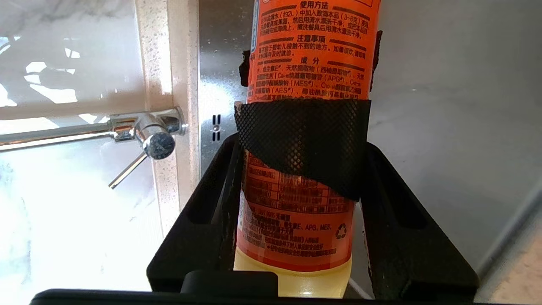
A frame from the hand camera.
Camera-to-point (500, 162) range? [centimeters] Approximately 28cm
Between point (181, 177) and point (497, 157), which is at greater depth? Point (181, 177)
What depth would a depth sensor at the camera report for point (37, 120)? [centimeters] Approximately 41cm
